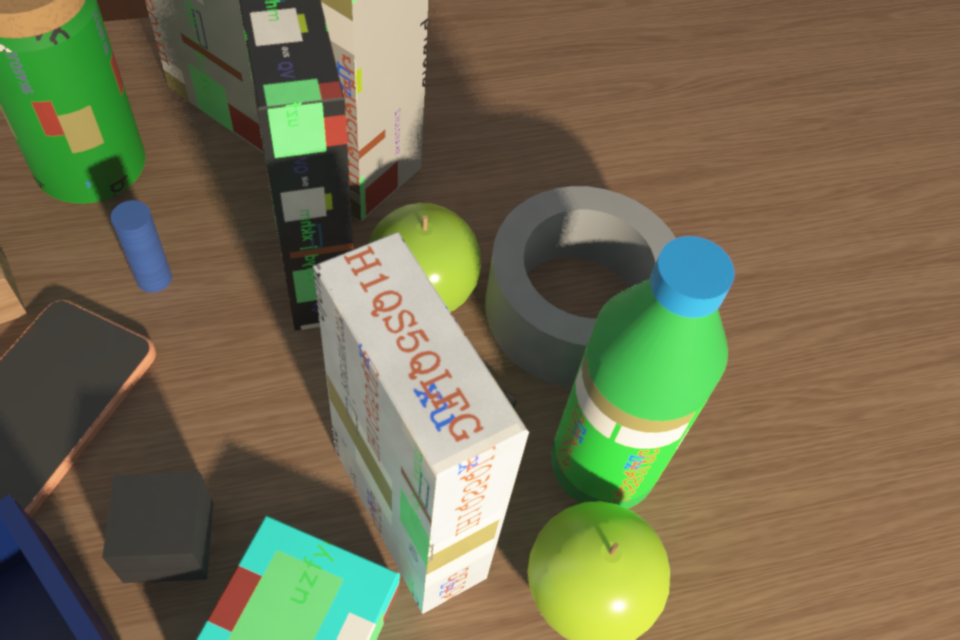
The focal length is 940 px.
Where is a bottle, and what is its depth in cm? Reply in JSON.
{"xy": [645, 376], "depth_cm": 39.1}
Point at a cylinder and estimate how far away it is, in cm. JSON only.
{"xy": [141, 245], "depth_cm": 51.7}
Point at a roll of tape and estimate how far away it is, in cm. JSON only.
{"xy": [562, 235], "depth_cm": 57.1}
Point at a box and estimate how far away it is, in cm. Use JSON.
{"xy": [416, 418], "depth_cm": 33.1}
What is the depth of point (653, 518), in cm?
50.4
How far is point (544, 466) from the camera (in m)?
0.515
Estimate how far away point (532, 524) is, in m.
0.497
